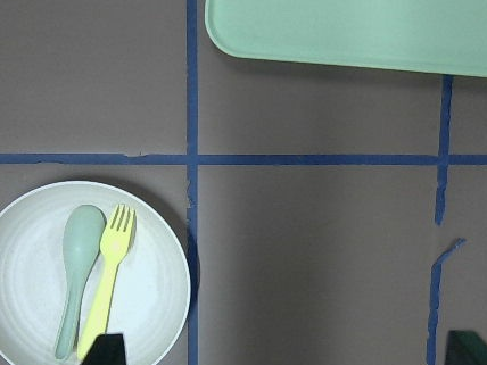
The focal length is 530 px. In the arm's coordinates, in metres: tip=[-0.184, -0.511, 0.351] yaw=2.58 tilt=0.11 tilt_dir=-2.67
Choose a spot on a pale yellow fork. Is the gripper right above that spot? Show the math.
Pale yellow fork: pixel (105, 280)
Going straight down, the gripper lands at: (246, 217)
Error right in the picture ≈ -0.132 m
Error up in the picture ≈ -0.053 m
Picture right, in the arm's axes = (cos(yaw), sin(yaw)) = (cos(2.58), sin(2.58)) = (-0.846, 0.533)
Picture up, in the arm's axes = (-sin(yaw), cos(yaw)) = (-0.533, -0.846)
Move = error right × picture right + error up × picture up = -0.132 × (-0.846, 0.533) + (-0.053) × (-0.533, -0.846) = (0.140, -0.026) m
Goal = tip + move = (-0.184, -0.511) + (0.140, -0.026) = (-0.044, -0.537) m
Length of the move = √(0.140² + (-0.026)²) = 0.142 m
Lined up (within 0.02 m)? 0.142 ≥ 0.02, so no
